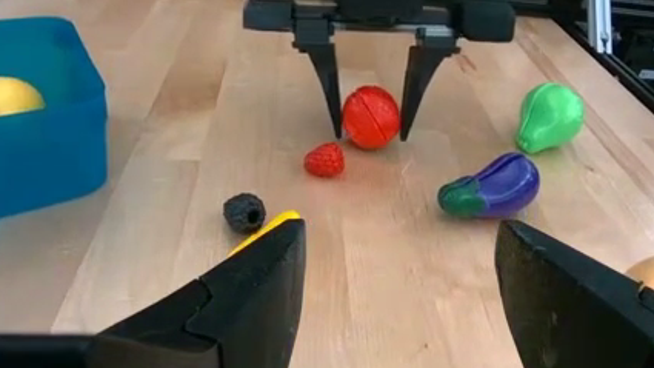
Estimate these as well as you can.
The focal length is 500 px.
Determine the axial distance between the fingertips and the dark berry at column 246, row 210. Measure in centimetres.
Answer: 15.4 cm.
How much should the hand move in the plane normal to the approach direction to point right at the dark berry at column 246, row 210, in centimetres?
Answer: Left 7.0 cm, down 7.0 cm.
